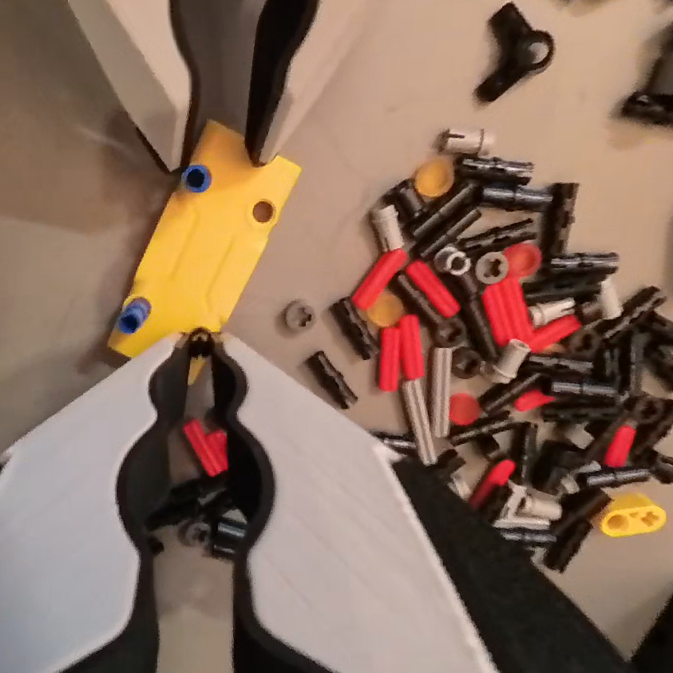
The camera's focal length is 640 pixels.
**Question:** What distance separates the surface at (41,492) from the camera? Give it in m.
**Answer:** about 0.081 m

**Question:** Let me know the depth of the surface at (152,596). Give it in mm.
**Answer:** about 71 mm

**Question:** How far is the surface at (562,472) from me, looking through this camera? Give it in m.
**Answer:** about 0.174 m

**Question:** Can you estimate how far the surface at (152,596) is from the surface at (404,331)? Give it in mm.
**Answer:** about 103 mm

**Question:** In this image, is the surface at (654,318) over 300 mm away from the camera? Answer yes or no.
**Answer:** no

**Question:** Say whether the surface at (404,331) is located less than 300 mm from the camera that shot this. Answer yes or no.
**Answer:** yes

